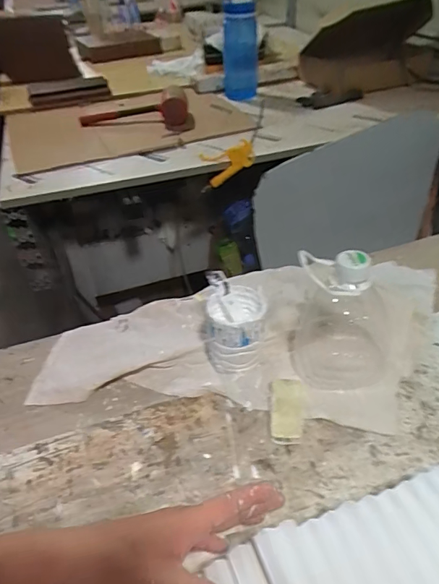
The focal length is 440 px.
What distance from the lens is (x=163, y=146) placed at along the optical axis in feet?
3.787

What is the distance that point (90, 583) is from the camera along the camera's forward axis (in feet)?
0.879

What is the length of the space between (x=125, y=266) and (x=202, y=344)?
1.080 m

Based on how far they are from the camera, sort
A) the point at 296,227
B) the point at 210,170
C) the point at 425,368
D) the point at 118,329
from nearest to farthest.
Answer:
the point at 425,368, the point at 118,329, the point at 210,170, the point at 296,227

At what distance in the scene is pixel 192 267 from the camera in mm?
1663

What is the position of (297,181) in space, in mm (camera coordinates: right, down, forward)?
(195, -275, 1102)

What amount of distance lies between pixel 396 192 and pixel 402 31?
0.509 meters

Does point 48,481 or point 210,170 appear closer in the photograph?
point 48,481

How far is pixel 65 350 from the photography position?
555 mm

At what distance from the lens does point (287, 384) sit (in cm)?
47.2

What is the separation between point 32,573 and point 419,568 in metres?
0.249

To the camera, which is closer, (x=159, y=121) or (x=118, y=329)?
(x=118, y=329)

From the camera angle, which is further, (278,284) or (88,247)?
(88,247)

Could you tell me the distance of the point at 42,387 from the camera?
1.682 ft

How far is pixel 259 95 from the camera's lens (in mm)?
1343

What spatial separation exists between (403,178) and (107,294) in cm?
107.5

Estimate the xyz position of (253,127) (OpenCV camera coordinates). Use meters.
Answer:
(0.085, -0.411, 1.107)

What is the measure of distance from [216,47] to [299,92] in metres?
0.299

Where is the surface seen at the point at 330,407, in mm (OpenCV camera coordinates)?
(119, 124, 465)

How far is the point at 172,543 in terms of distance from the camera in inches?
11.01

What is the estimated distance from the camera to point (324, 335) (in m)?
0.537

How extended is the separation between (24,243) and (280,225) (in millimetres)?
673

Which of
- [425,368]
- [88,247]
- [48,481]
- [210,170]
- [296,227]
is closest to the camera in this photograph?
[48,481]
